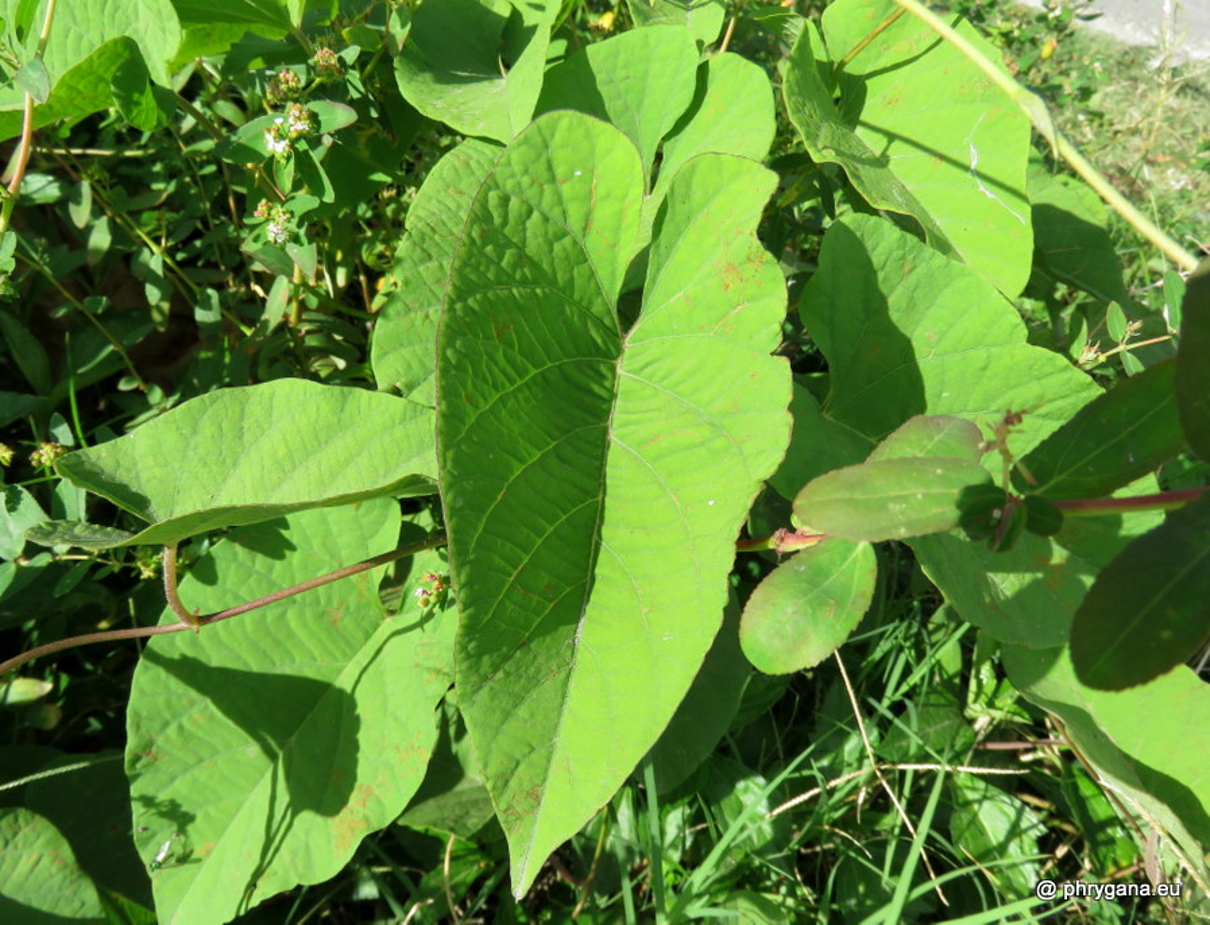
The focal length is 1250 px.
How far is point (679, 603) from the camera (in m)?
0.198
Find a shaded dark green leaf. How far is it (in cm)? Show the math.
Pixel: (1108, 440)
Opposite edges: (1021, 491), (1203, 364)
Apparent size = √((1203 - 1021)² + (491 - 364)²) = 222 px
Real size ≈ 3.2 cm
Distance = focal length × real size / apparent size = 1250 × 3.2 / 222 = 18.0 cm
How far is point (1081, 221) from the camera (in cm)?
32.7
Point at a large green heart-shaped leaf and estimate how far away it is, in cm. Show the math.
Pixel: (599, 457)
Opposite edges: (524, 889), (631, 144)
Apparent size = √((631 - 524)² + (889 - 144)²) = 753 px
Real size ≈ 12.4 cm
Distance = focal length × real size / apparent size = 1250 × 12.4 / 753 = 20.6 cm
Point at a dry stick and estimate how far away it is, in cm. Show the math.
Pixel: (881, 778)
Opposite edges: (832, 654), (943, 905)
Apparent size = √((943 - 832)² + (905 - 654)²) = 274 px
Real size ≈ 5.9 cm
Distance = focal length × real size / apparent size = 1250 × 5.9 / 274 = 26.9 cm
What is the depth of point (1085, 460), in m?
0.183
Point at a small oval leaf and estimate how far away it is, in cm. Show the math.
Pixel: (888, 498)
Opposite edges: (795, 513), (990, 479)
Apparent size = √((990 - 795)² + (513 - 479)²) = 198 px
Real size ≈ 2.8 cm
Distance = focal length × real size / apparent size = 1250 × 2.8 / 198 = 17.7 cm
